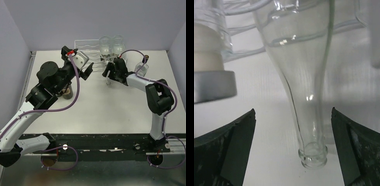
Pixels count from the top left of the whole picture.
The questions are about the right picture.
distance the wine bottle seen at <302, 77> and the spot at <356, 47>
Answer in cm. Return JSON.
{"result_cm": 7}
the depth at the wine bottle seen at <302, 77>, in cm? Return JSON.
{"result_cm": 20}
How far back from the lens is the spot at <327, 53>, in cm? Return JSON.
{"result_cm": 18}
How far is the spot at <291, 18> from where the picture was taken, in cm? Return JSON.
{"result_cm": 20}
